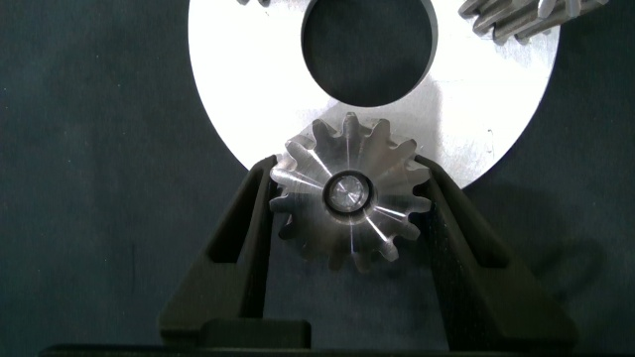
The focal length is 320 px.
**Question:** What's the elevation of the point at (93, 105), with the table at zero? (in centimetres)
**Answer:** 0.0

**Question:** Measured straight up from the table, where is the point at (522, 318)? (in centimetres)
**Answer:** 7.3

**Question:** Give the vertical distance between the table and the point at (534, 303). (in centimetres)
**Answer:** 7.0

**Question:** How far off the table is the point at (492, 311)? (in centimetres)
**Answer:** 7.2

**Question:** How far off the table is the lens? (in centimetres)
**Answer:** 13.4

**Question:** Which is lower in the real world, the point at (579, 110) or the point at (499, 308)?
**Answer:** point at (579, 110)

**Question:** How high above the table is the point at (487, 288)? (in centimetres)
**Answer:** 6.7

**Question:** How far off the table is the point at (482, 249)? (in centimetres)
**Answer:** 5.3

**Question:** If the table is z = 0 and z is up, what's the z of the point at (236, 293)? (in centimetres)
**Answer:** 7.2

